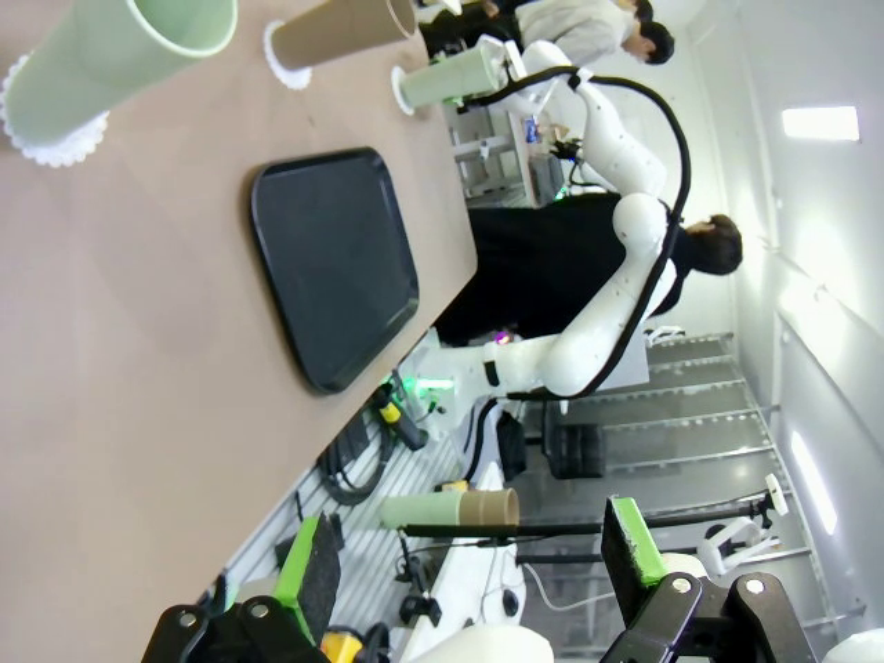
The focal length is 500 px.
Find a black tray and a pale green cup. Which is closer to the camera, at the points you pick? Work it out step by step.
Black tray: at (326, 220), depth ≈ 59.4 cm
Pale green cup: at (108, 49), depth ≈ 17.8 cm
Compare the depths: 17.8 < 59.4
Closer to the camera: pale green cup
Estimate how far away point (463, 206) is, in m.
1.13
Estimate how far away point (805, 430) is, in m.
3.04
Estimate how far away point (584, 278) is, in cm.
121.6
